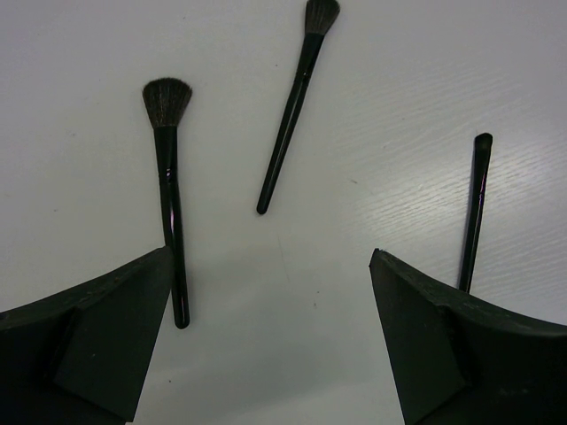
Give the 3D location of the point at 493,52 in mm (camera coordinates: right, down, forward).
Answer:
(150, -116, 248)

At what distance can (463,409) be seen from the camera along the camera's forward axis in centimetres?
7.4

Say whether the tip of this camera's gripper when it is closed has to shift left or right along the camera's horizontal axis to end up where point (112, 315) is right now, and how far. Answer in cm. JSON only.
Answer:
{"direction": "left", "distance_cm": 4.3}

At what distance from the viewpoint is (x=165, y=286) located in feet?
0.46

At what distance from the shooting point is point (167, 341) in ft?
0.85

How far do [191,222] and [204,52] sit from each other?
0.447 ft

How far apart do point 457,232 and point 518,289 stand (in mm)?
54

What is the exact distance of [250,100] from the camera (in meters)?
0.27

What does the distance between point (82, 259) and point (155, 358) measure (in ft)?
0.32

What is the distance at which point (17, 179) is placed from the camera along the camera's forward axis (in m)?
0.29

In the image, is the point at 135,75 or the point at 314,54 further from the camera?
the point at 135,75

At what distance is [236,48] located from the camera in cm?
27.3

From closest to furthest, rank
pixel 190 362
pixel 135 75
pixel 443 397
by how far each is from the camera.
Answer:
pixel 443 397, pixel 190 362, pixel 135 75

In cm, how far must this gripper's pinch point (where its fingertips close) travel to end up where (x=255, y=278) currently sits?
11.1

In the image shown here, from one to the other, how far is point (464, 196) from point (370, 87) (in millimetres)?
104

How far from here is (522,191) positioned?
238mm

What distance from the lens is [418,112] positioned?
0.25 m

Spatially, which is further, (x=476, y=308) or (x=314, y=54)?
(x=314, y=54)

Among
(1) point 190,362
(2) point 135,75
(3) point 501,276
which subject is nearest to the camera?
(3) point 501,276

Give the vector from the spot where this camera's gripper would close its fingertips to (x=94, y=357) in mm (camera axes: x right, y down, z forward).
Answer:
(-44, 19, -59)

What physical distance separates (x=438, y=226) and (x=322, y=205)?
3.25 inches

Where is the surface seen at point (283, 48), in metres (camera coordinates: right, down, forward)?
(-0.002, -0.128, 0.268)

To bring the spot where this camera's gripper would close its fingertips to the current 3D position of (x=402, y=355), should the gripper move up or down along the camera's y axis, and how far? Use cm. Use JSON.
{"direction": "down", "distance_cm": 2.7}

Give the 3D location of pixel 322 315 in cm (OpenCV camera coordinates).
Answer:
(2.6, 7.3, 24.7)

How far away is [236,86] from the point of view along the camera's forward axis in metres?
0.27

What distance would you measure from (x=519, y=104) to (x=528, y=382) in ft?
0.82
